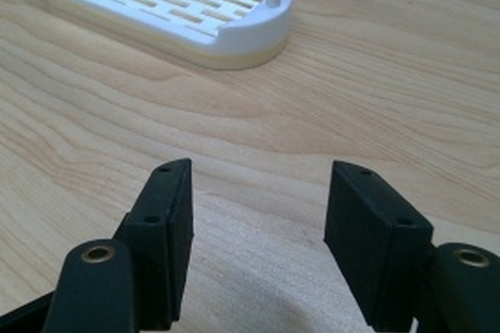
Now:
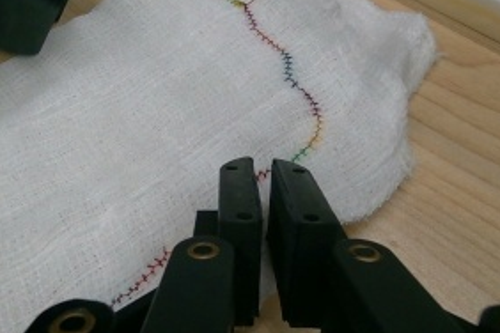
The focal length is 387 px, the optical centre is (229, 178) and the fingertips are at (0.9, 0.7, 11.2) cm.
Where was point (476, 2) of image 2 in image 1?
[158, 34]
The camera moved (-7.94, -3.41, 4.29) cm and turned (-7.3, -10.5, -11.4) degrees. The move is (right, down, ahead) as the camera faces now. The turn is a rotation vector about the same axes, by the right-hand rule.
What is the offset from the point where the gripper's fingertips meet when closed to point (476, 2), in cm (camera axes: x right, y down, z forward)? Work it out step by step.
In image 1: (158, 34)
Lens distortion: small
Corrected for the turn = (158, 34) rotated by (7.3, 10.5, 11.4) degrees = (264, -28)
Shift in x = 264 - 476 = -212 px
Pixels from centre = 264 - 229 = 35 px
Depth = (focal length * move right - pixels from centre * move ahead) / shift = (387 * (-7.94) - 35 * 4.29) / (-212) = (-3072.78 - 150.15) / (-212) = -3222.93 / (-212) = 15.2 cm
Right of the camera = (x - centre x) * depth / focal length = (476 - 229) * 15.2 / 387 = 9.7 cm
Down from the camera = (y - centre y) * depth / focal length = (2 - 178) * 15.2 / 387 = -6.9 cm
Offset = (right, down, depth) - fingertips = (9.7, -6.9, 15.2) - (0.9, 0.7, 11.2) = (8.8, -7.6, 4.0) cm
Between the fingers? no
